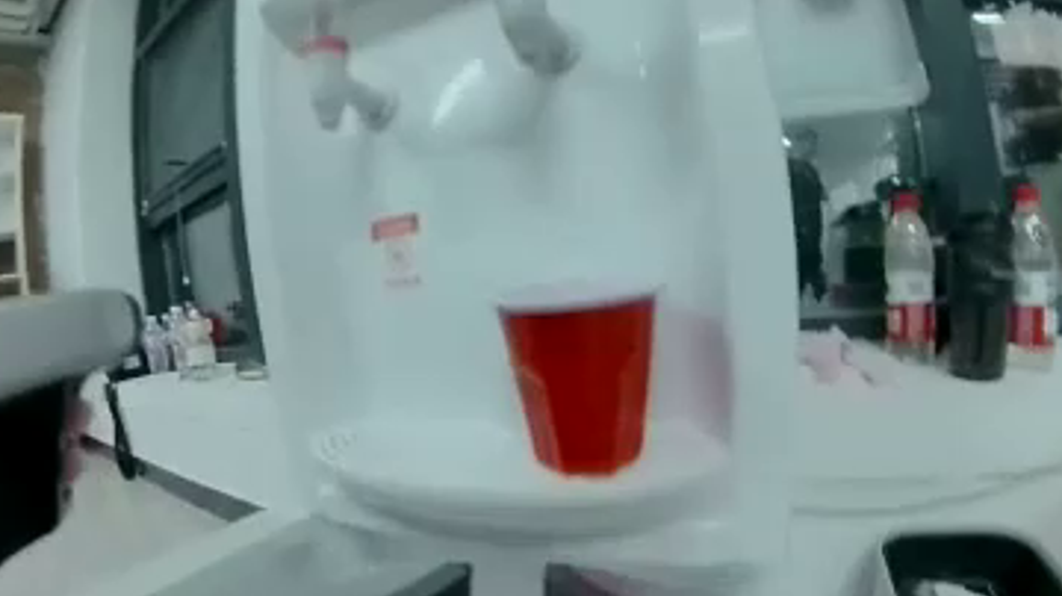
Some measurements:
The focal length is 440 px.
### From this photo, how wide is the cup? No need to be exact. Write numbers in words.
Two inches.

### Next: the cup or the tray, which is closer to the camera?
The cup.

